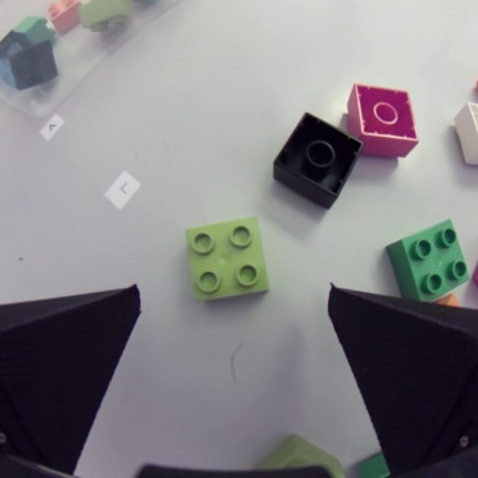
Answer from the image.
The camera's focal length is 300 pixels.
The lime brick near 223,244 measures 30 millimeters across.
